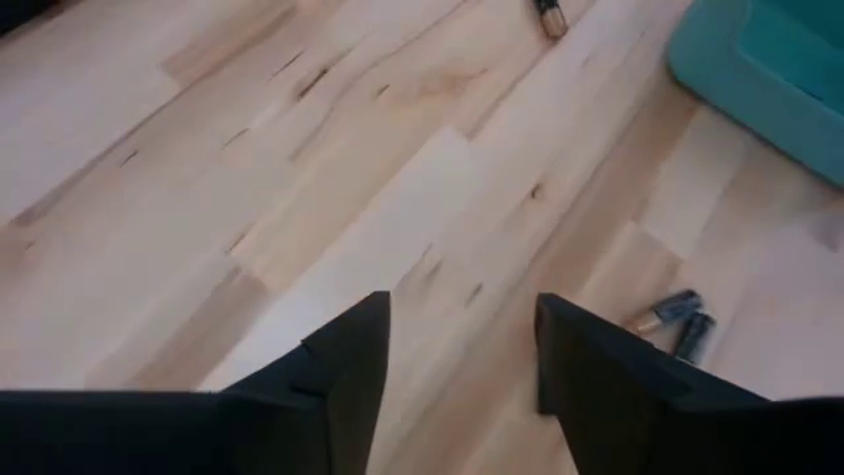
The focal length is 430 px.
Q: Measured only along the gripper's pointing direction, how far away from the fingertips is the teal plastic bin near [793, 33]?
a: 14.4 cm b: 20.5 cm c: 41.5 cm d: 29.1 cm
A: d
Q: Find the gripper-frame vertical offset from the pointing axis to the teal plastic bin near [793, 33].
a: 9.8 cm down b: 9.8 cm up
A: b
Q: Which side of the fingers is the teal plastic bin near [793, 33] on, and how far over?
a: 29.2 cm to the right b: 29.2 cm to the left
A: a
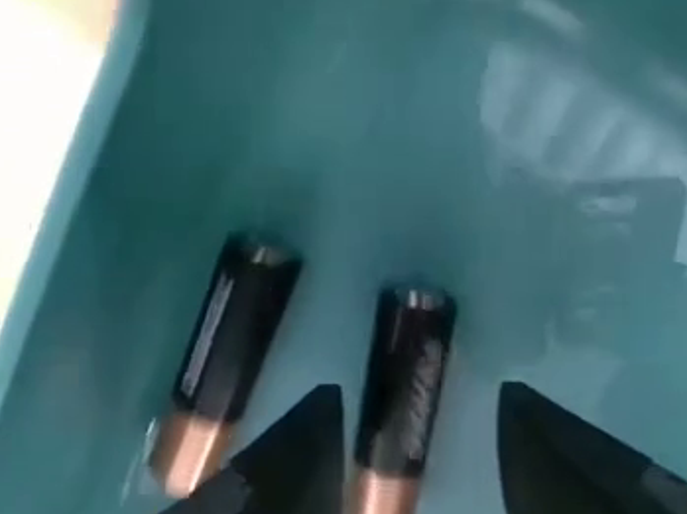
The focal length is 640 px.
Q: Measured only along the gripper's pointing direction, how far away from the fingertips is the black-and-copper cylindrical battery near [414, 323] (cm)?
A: 0.6 cm
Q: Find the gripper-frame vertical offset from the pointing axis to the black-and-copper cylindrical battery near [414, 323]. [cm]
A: 1.5 cm up
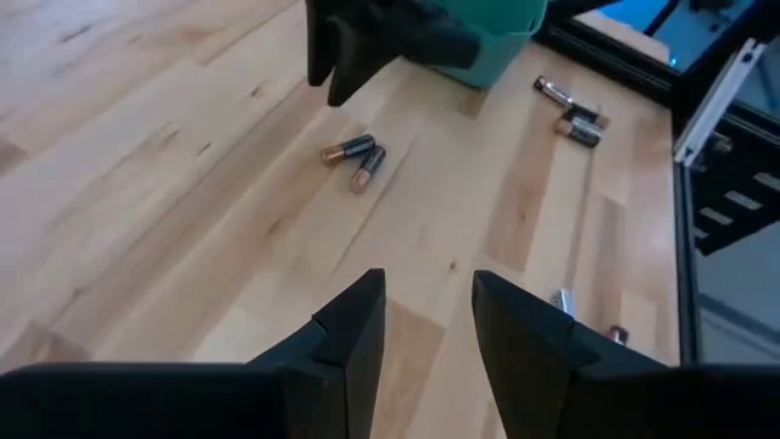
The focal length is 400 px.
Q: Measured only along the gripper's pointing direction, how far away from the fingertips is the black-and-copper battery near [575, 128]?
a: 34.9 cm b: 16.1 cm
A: a
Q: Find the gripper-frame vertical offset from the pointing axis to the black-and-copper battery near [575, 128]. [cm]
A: 0.6 cm up
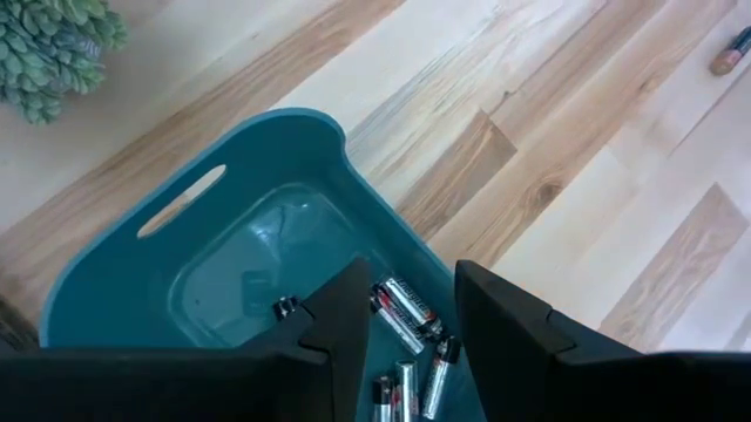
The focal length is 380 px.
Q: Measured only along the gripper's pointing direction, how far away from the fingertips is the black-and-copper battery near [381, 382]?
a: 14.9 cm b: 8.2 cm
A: b
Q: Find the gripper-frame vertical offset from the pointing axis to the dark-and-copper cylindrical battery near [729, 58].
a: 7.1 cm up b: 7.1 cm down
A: a
